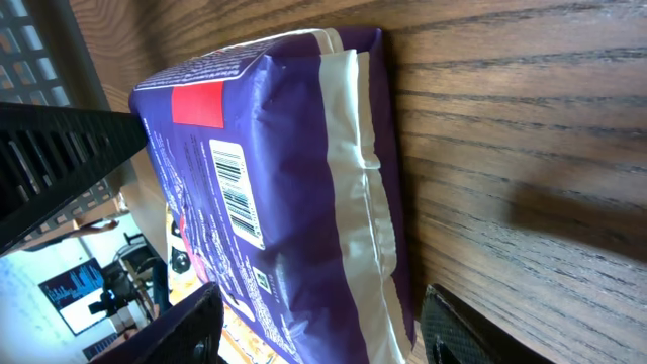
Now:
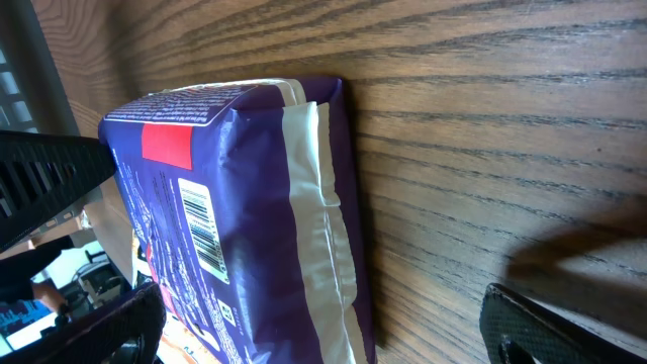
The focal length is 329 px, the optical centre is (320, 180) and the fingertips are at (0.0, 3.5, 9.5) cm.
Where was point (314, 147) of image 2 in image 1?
[354, 100]
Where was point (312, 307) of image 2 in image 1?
[350, 276]
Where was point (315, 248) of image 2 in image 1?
[354, 213]
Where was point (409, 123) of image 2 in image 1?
[459, 74]
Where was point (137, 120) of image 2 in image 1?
[167, 85]
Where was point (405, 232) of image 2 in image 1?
[450, 197]
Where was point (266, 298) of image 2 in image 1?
[302, 264]
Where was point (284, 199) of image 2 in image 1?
[322, 158]
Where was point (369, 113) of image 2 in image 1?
[411, 67]
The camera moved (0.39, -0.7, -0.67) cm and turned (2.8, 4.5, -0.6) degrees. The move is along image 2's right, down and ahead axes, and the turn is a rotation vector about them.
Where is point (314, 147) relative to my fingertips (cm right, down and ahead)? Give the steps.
Match in image 1: (354, 100)
Lens distortion: small
With the camera's turn undone = (354, 100) rotated by (-2.8, -4.5, 0.6) degrees = (329, 117)
Disparity in y = 117 - 147 = -30 px
Pixels from centre = 117 - 180 = -63 px
Depth = (focal length · move down - pixels from centre · move ahead) / disparity = (329 · (-0.7) - (-63) · (-0.67)) / (-30) = (-230.3 - 42.21) / (-30) = -272.51 / (-30) = 9.1 cm
Right of the camera = (x - centre x) · depth / focal length = (314 - 320) · 9.1 / 329 = -0.2 cm
Down from the camera = (y - centre y) · depth / focal length = (147 - 180) · 9.1 / 329 = -0.9 cm
Offset = (right, down, depth) - fingertips = (-0.2, -0.9, 9.1) - (0.0, 3.5, 9.5) = (-0.2, -4.4, -0.4) cm
Between the fingers? no
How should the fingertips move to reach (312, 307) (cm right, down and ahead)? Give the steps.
Match in image 1: (350, 276)
Lens distortion: small
With the camera's turn undone = (350, 276) rotated by (-2.8, -4.5, 0.6) degrees = (323, 293)
Disparity in y = 293 - 307 = -14 px
Pixels from centre = 293 - 180 = 113 px
Depth = (focal length · move down - pixels from centre · move ahead) / disparity = (329 · (-0.7) - 113 · (-0.67)) / (-14) = (-230.3 - (-75.71)) / (-14) = -154.59 / (-14) = 11.0 cm
Right of the camera = (x - centre x) · depth / focal length = (312 - 320) · 11.0 / 329 = -0.3 cm
Down from the camera = (y - centre y) · depth / focal length = (307 - 180) · 11.0 / 329 = 4.2 cm
Offset = (right, down, depth) - fingertips = (-0.3, 4.2, 11.0) - (0.0, 3.5, 9.5) = (-0.3, 0.7, 1.5) cm
Between the fingers? maybe
